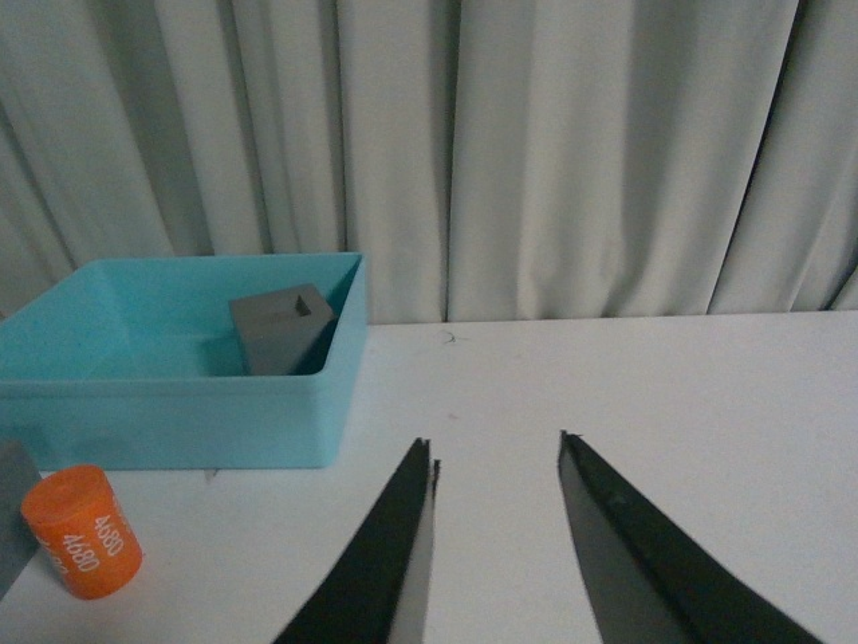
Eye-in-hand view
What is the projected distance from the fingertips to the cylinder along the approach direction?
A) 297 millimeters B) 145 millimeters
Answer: B
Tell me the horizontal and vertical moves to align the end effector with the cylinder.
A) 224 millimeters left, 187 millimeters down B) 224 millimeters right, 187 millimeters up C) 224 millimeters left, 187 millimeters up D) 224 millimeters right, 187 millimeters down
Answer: A
